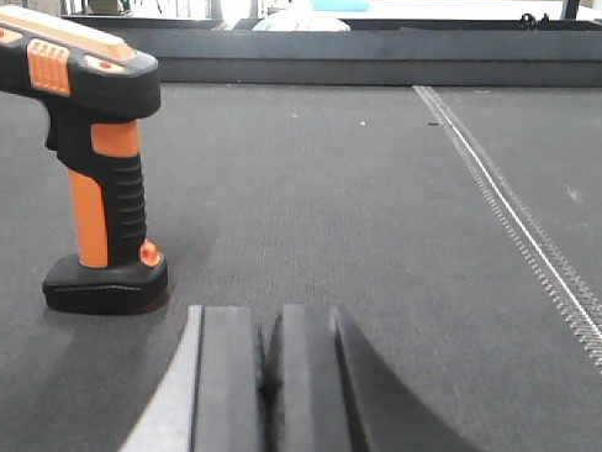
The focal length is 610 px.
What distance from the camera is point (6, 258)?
0.439 meters

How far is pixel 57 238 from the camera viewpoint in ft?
1.535

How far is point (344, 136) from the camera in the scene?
712 millimetres

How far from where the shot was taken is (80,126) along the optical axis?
334 millimetres

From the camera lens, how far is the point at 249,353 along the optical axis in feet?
0.321

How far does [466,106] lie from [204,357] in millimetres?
791

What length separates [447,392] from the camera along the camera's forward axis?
0.331m

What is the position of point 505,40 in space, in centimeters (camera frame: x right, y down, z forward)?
(30.3, -27.7, 91.9)

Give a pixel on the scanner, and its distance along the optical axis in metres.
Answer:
(94,157), 0.344 metres

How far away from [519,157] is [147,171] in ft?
1.269

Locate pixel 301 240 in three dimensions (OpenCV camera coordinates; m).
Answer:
(0.000, 0.011, 0.476)

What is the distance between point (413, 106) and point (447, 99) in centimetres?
7.0

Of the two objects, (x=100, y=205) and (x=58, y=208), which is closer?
(x=100, y=205)

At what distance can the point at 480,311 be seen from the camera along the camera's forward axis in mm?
399

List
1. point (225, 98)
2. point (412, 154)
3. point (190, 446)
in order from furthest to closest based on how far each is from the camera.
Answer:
point (225, 98)
point (412, 154)
point (190, 446)

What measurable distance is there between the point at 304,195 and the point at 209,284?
16.9 cm

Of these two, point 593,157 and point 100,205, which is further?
point 593,157

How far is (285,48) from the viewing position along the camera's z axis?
92.3cm
